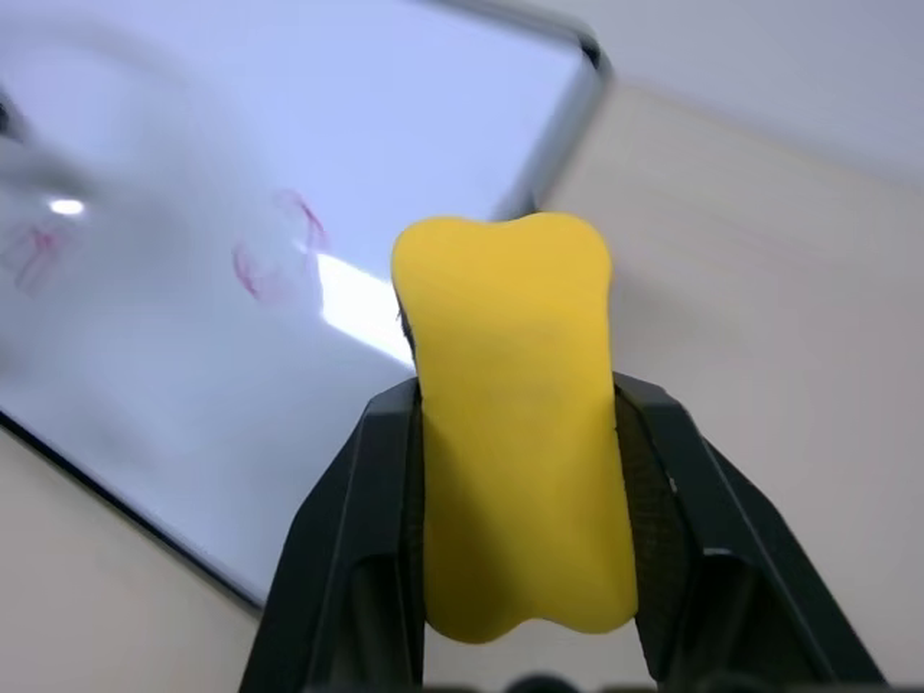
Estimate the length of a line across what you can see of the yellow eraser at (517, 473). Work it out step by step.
Physical size ≈ 6.3 cm
Edges: (498, 223), (529, 617)
Apparent size = √((529 - 498)² + (617 - 223)²) = 395 px
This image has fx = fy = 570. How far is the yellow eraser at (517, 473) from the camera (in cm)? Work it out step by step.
Distance = focal length · physical size / apparent size = 570 · 6.3 / 395 = 9.1 cm
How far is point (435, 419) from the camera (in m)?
0.087
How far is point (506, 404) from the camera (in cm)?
8.7
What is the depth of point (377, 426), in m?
0.079
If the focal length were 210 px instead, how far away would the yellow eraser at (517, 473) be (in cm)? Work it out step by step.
Distance = focal length · physical size / apparent size = 210 · 6.3 / 395 = 3.3 cm
